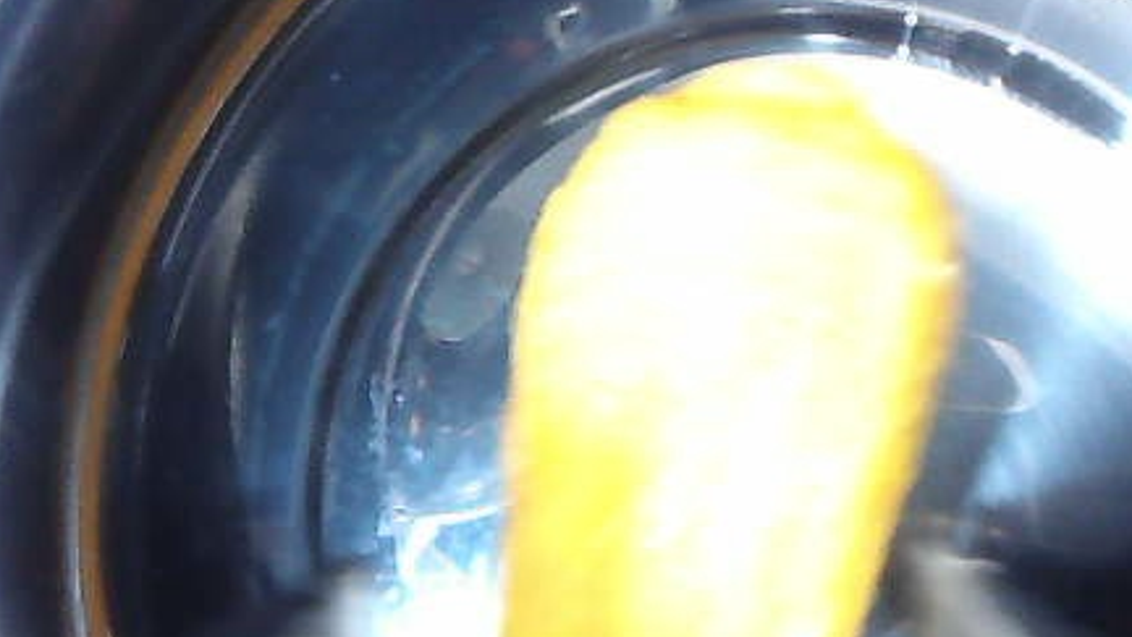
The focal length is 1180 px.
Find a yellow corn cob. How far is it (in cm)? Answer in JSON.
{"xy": [740, 287], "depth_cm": 10.3}
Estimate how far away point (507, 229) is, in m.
0.13
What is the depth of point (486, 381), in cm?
13.6
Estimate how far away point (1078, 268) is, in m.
0.12
